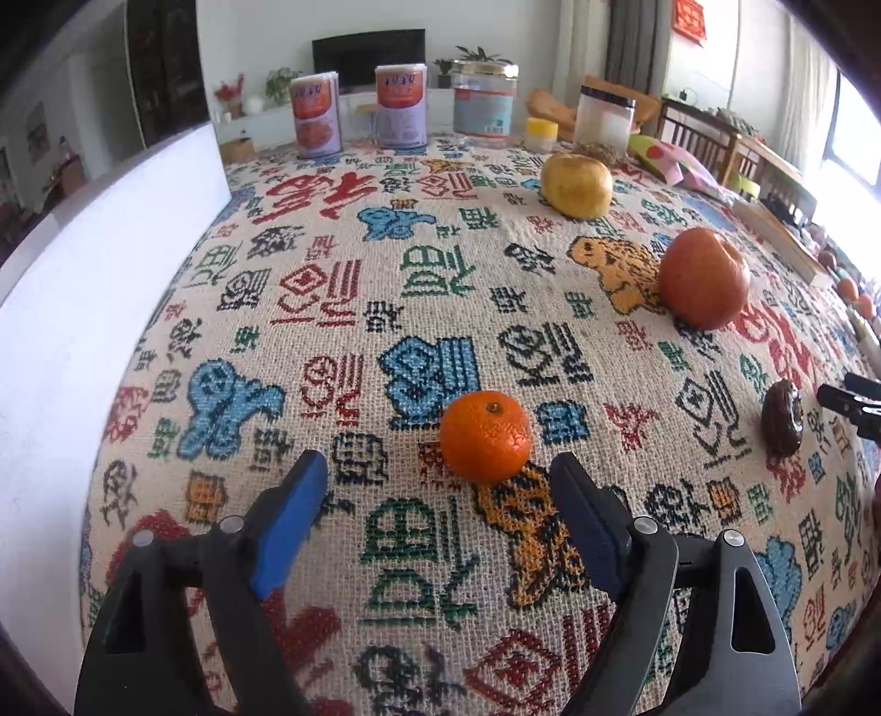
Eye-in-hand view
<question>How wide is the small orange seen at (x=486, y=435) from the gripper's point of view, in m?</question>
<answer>Edge to edge, the small orange seen at (x=486, y=435) spans 0.03 metres.</answer>
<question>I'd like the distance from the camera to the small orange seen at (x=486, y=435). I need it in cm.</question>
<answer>The camera sees the small orange seen at (x=486, y=435) at a depth of 10 centimetres.</answer>
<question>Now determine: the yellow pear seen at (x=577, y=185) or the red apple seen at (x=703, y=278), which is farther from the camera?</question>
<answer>Looking at the yellow pear seen at (x=577, y=185) and the red apple seen at (x=703, y=278), the one further back is the yellow pear.</answer>
